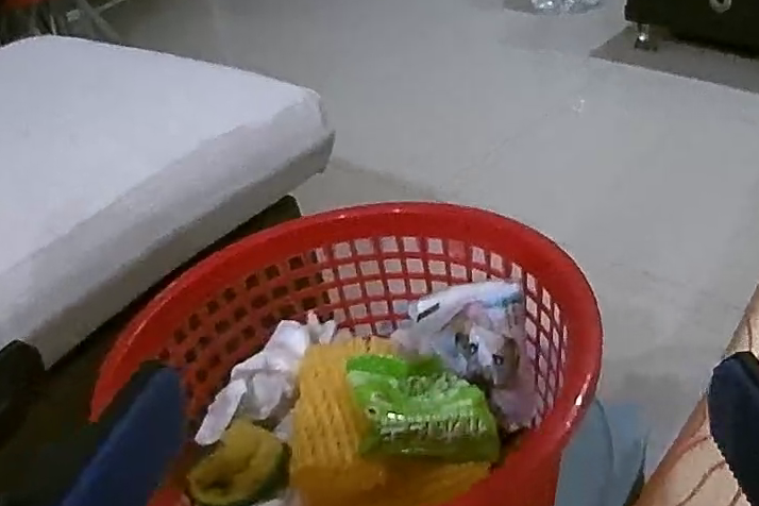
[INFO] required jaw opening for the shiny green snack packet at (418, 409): 6 cm
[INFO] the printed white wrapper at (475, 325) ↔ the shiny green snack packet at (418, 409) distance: 5 cm
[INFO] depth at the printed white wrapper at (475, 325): 29 cm
